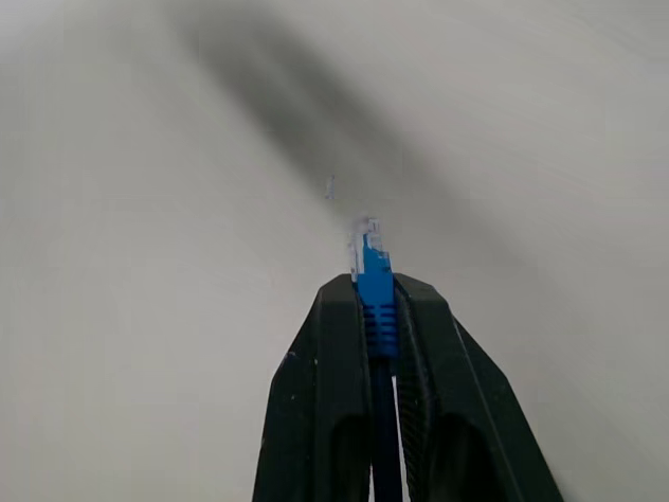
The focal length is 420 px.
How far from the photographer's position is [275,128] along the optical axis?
0.213m

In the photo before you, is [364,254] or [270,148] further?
[270,148]

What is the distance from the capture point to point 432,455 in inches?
2.48

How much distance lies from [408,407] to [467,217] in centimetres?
11.7

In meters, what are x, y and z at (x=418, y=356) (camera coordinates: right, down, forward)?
(0.014, 0.017, 0.068)

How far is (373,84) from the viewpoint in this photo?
0.220 meters

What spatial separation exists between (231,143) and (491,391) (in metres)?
0.182

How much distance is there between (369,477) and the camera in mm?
63

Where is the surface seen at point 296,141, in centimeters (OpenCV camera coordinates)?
(-1.9, -5.5, 20.8)

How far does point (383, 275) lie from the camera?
0.090m

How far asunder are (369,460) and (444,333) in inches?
0.93

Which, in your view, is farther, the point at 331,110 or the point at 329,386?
the point at 331,110

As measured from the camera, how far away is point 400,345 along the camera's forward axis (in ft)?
0.260

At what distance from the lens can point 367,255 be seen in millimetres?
96

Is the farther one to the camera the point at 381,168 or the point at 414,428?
the point at 381,168

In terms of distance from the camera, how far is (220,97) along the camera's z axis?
0.744ft

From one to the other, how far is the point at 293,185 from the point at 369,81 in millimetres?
76
